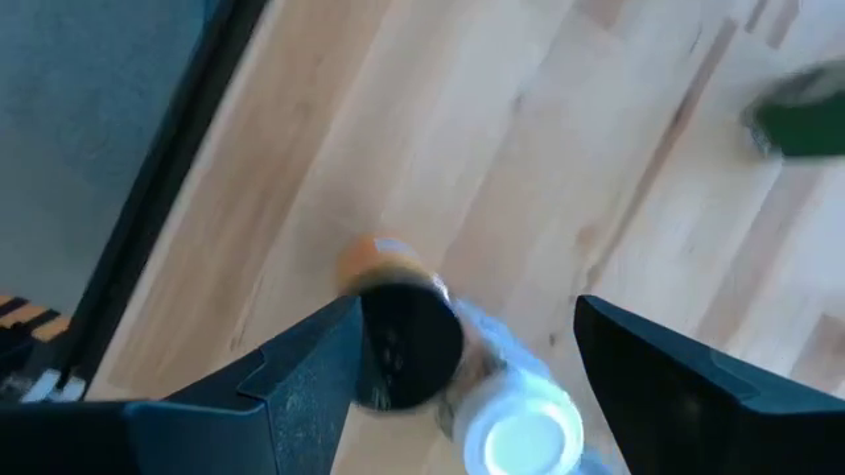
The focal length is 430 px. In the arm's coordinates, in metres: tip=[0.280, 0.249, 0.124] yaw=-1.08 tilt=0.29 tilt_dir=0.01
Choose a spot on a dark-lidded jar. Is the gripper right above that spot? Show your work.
Dark-lidded jar: pixel (402, 345)
Going straight down, the gripper lands at: (416, 246)
Offset right in the image: about -0.016 m
Offset up in the image: about -0.017 m
Image right, in the arm's axes = (cos(yaw), sin(yaw)) = (cos(-1.08), sin(-1.08)) = (0.471, -0.882)
Image up, in the arm's axes = (-sin(yaw), cos(yaw)) = (0.882, 0.471)
Move = offset right * image right + offset up * image up = -0.016 * (0.471, -0.882) + (-0.017) * (0.882, 0.471) = (-0.023, 0.006) m
New position = tip + move = (0.280, 0.249) + (-0.023, 0.006) = (0.257, 0.255) m
Distance to move = sqrt((-0.023)^2 + 0.006^2) = 0.024 m
Lined up (within 0.02 m)? 0.024 >= 0.02, so no
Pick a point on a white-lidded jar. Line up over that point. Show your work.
White-lidded jar: pixel (530, 429)
Going straight down, the gripper lands at: (416, 246)
Offset right in the image: about 0.029 m
Offset up in the image: about -0.053 m
Image right, in the arm's axes = (cos(yaw), sin(yaw)) = (cos(-1.08), sin(-1.08)) = (0.471, -0.882)
Image up, in the arm's axes = (-sin(yaw), cos(yaw)) = (0.882, 0.471)
Move = offset right * image right + offset up * image up = 0.029 * (0.471, -0.882) + (-0.053) * (0.882, 0.471) = (-0.033, -0.051) m
New position = tip + move = (0.280, 0.249) + (-0.033, -0.051) = (0.247, 0.198) m
Distance to move = sqrt((-0.033)^2 + (-0.051)^2) = 0.061 m
Lined up before the move (within 0.02 m)? 0.061 >= 0.02, so no
